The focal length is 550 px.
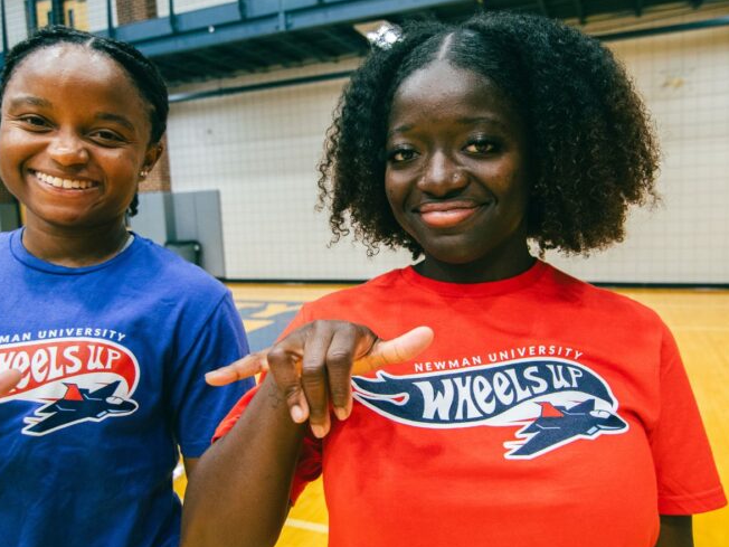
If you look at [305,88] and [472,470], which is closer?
[472,470]

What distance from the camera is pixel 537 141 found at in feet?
2.90

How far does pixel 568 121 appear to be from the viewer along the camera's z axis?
34.8 inches

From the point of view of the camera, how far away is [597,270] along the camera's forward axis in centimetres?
740

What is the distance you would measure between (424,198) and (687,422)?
50cm

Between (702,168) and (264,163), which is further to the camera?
(264,163)

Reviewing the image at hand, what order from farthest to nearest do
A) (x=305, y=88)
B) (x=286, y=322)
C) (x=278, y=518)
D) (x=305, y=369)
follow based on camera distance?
(x=305, y=88) → (x=286, y=322) → (x=278, y=518) → (x=305, y=369)

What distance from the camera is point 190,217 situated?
984 cm

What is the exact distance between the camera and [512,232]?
85 cm

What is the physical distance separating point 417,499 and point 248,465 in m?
0.21

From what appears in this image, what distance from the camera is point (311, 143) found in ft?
28.8

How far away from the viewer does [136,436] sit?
37.2 inches

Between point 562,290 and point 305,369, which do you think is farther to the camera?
point 562,290

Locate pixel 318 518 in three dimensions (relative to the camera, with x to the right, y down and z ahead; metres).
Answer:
(-0.20, 1.08, 2.46)

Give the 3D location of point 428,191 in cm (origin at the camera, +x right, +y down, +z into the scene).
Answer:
(9, -12, 79)

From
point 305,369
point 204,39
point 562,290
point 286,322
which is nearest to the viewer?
point 305,369

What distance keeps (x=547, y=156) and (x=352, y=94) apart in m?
0.38

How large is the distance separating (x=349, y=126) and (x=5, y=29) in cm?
890

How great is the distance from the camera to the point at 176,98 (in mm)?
9466

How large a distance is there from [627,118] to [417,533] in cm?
77

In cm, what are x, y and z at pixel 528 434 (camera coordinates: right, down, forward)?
(22, 21, 71)

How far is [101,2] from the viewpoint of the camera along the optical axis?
31.7ft

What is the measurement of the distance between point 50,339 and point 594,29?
25.4 ft
